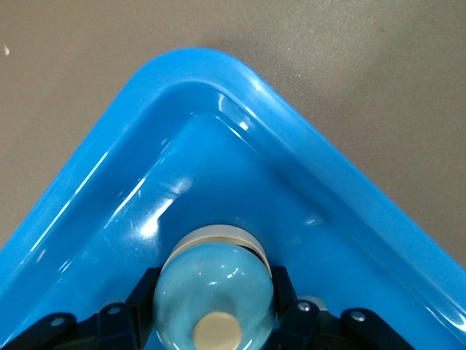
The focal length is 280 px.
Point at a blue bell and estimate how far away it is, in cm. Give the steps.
Pixel: (212, 292)
Opposite edges: (155, 287), (273, 287)
Size in pixels = 273 - 155 = 118 px
Real size ~ 5.3 cm
Depth = focal length * real size / size in pixels = 280 * 5.3 / 118 = 12.6 cm
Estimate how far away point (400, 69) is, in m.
0.133
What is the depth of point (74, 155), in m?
0.117
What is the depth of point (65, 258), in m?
0.151
